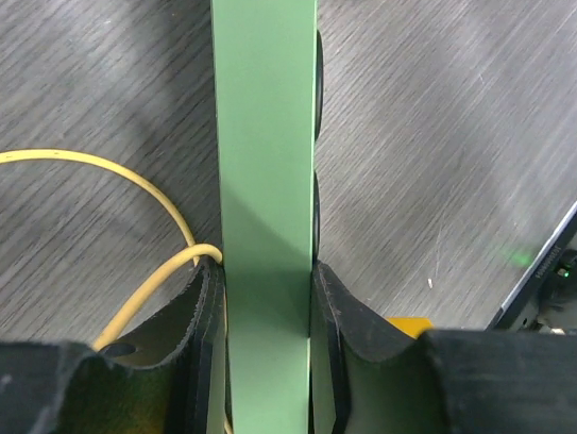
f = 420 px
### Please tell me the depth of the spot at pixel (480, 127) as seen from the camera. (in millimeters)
It's about 253 millimeters away.

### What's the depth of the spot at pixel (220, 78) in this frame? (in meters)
That's 0.11 meters.

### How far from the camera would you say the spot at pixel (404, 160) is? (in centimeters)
That's 22 centimeters.

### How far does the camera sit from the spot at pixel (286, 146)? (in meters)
About 0.12 meters from the camera.

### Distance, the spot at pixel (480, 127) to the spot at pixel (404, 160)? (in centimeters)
It's about 7 centimeters.

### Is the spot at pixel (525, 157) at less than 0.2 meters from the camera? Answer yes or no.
no

